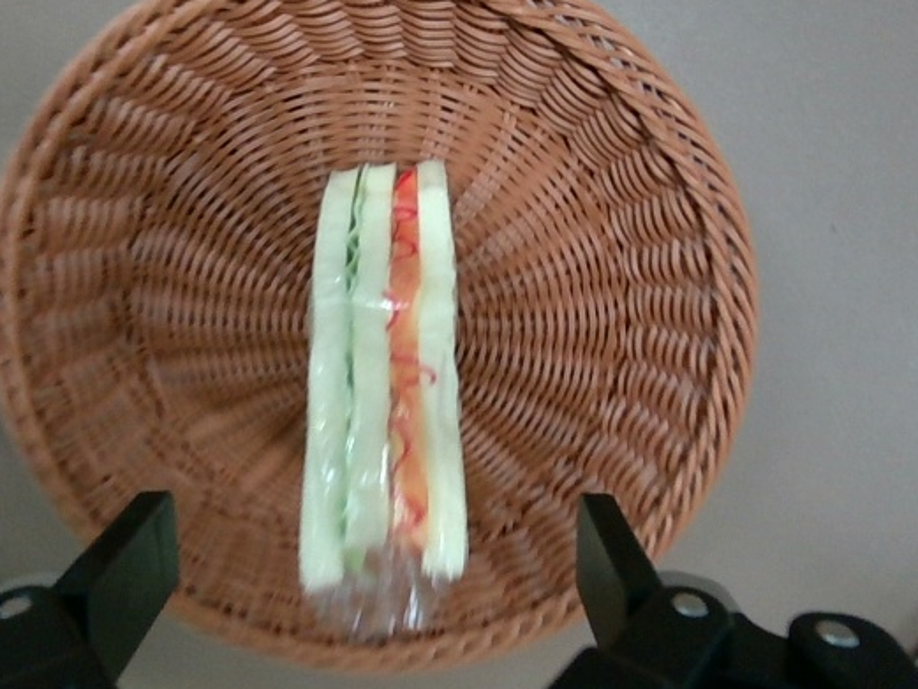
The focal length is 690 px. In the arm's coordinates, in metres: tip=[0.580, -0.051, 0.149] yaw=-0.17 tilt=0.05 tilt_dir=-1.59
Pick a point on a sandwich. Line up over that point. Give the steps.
Sandwich: at (386, 381)
Spot straight below the gripper: (392, 407)
Gap right in the picture ≈ -0.001 m
Gap up in the picture ≈ 0.008 m
Picture right, in the arm's axes = (cos(yaw), sin(yaw)) = (cos(-0.17), sin(-0.17)) = (0.986, -0.169)
Picture up, in the arm's axes = (-sin(yaw), cos(yaw)) = (0.169, 0.986)
Move = gap right · picture right + gap up · picture up = -0.001 · (0.986, -0.169) + 0.008 · (0.169, 0.986) = (0.000, 0.008) m
Goal = tip + move = (0.580, -0.051) + (0.000, 0.008) = (0.580, -0.043) m
Distance to move = √(0.000² + 0.008²) = 0.008 m
Already lined up (within 0.02 m)? 0.008 < 0.02, so yes
